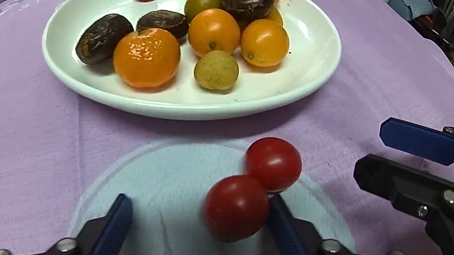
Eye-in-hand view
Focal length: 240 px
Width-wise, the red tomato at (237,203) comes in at 30 mm.
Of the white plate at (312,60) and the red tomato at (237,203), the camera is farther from the white plate.
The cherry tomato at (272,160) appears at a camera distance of 114 mm.
